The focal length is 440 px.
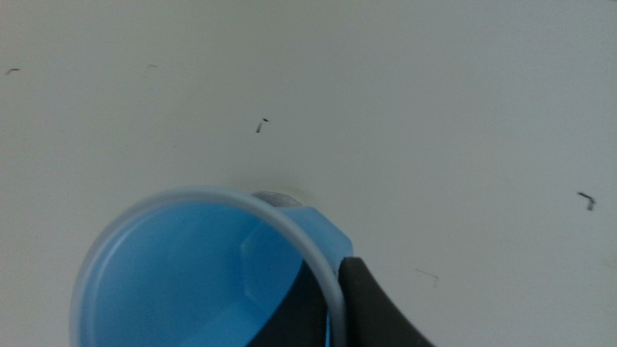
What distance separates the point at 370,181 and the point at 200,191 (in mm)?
123

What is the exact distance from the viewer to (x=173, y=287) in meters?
0.14

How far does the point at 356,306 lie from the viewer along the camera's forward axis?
92mm

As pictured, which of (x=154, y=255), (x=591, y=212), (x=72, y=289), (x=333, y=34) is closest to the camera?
(x=154, y=255)

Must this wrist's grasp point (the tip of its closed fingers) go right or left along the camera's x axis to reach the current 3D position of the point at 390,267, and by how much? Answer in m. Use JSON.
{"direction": "right", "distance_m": 0.043}

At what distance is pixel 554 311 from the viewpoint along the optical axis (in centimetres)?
23.9

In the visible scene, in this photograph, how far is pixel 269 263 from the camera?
0.18 metres

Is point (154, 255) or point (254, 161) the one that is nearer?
point (154, 255)

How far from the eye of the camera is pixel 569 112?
252mm

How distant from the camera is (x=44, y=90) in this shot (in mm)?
374

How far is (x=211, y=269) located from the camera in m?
0.16

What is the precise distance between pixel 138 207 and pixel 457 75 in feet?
0.80

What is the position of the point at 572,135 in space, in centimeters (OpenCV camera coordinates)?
(15.0, -2.1, 25.0)

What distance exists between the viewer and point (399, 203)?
0.27 metres

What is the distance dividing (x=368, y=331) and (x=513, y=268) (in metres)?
0.20

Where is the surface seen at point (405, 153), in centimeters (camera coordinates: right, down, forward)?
(6.1, -1.2, 27.5)

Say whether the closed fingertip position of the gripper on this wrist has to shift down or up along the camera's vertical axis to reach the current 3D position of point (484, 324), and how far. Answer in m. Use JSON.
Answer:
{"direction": "down", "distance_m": 0.054}

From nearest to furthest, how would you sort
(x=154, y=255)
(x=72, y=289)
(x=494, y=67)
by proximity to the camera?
(x=154, y=255) < (x=494, y=67) < (x=72, y=289)

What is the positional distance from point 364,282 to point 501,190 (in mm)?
186

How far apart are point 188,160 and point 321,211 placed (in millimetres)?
110

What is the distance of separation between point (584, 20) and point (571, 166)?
8.7cm

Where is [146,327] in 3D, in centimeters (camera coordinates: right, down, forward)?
(-4.9, 4.7, 13.2)

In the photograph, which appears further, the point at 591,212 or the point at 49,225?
the point at 49,225

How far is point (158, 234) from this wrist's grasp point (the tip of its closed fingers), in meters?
0.06

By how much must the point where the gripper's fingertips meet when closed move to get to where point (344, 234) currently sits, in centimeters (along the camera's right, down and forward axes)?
(1.6, 0.8, 15.8)

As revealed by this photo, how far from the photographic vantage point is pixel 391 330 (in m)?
0.08
